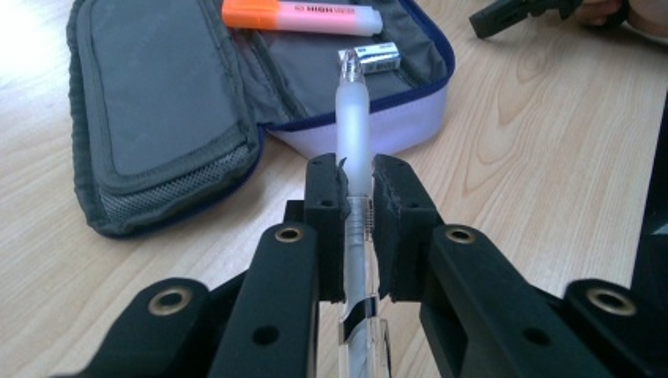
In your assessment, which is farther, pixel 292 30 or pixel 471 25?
pixel 471 25

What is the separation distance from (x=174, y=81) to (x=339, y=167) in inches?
6.11

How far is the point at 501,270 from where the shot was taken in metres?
0.06

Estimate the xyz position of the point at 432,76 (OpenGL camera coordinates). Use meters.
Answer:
(0.069, 0.080, -0.241)

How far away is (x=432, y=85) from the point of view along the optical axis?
200 millimetres

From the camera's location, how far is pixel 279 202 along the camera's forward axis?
19.8 centimetres

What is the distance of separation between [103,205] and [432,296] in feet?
0.58

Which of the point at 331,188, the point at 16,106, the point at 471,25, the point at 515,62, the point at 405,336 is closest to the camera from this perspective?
the point at 331,188

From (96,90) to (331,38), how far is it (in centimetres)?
16.8

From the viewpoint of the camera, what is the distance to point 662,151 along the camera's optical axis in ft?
0.82

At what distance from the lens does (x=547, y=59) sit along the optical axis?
291 millimetres

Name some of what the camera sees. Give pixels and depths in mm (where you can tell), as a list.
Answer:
- orange highlighter (304, 16): 254 mm
- small white eraser (377, 55): 245 mm
- open grey pencil case (166, 111): 197 mm
- frosted clear pen (355, 134)

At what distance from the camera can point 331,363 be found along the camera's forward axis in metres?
0.16

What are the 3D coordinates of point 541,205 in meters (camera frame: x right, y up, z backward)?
(0.128, -0.010, -0.211)

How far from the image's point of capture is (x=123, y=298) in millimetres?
165

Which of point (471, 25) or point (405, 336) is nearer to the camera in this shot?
point (405, 336)

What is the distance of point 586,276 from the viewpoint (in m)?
0.19

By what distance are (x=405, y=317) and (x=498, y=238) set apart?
75 millimetres
